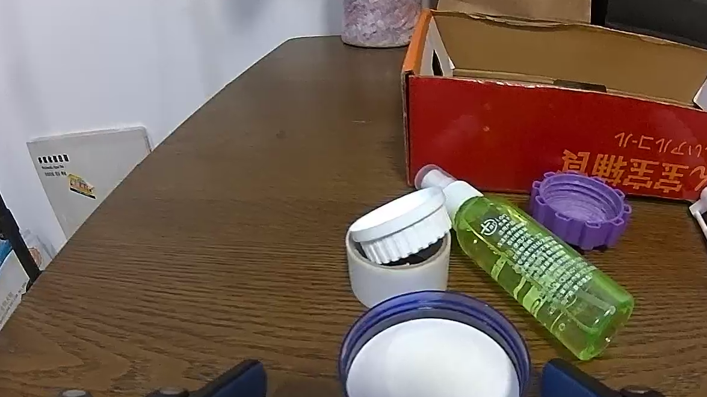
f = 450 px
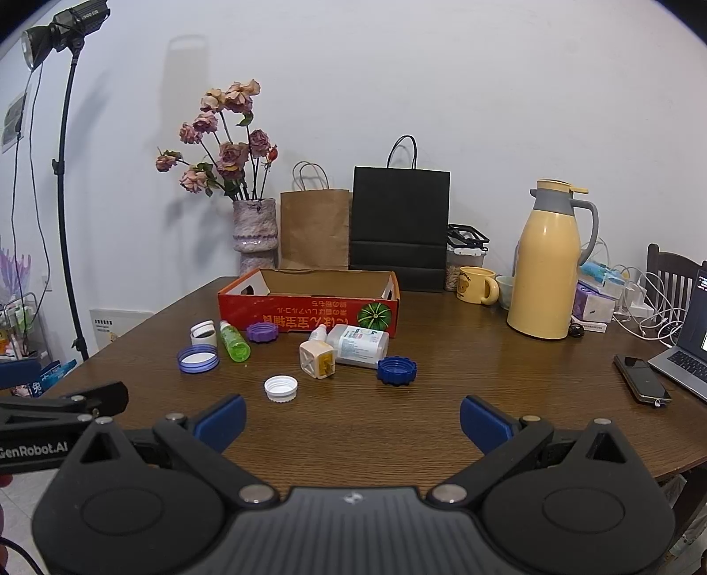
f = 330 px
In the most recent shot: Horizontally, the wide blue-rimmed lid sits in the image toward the left.
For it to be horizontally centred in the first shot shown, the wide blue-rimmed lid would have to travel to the left.
